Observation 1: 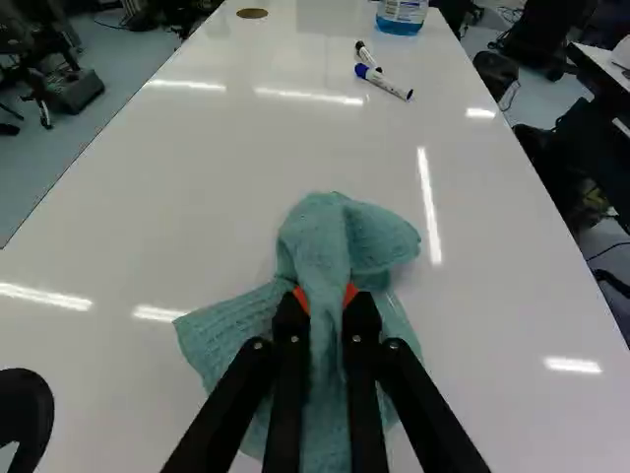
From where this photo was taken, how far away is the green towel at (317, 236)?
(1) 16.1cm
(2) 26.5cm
1
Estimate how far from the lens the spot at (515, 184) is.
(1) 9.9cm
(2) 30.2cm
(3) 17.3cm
2
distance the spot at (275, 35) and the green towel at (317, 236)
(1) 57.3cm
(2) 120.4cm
1
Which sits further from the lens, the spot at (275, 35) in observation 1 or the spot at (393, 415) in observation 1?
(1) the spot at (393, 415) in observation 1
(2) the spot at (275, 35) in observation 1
2
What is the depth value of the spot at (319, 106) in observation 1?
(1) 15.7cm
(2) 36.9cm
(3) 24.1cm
2
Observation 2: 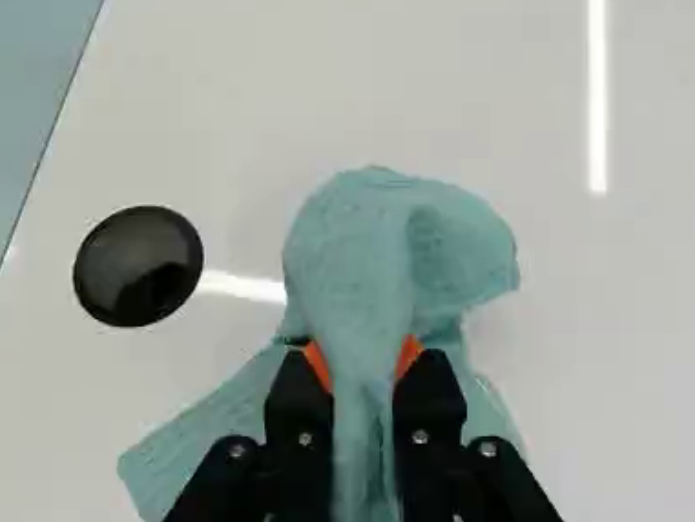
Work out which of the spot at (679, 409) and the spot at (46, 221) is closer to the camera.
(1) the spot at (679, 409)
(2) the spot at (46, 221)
1
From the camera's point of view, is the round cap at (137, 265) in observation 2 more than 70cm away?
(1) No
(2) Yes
1
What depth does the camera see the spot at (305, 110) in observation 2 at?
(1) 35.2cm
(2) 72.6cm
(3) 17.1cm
1
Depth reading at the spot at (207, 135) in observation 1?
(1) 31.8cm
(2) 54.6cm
1
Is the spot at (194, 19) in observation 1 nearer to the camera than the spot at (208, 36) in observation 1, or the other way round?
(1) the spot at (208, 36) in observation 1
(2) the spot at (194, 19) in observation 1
1
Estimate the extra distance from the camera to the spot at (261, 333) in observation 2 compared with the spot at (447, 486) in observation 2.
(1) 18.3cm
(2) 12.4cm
1
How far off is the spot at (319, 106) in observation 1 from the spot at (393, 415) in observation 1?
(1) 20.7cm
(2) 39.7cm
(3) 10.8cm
2
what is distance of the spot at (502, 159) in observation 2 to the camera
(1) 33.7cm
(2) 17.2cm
1
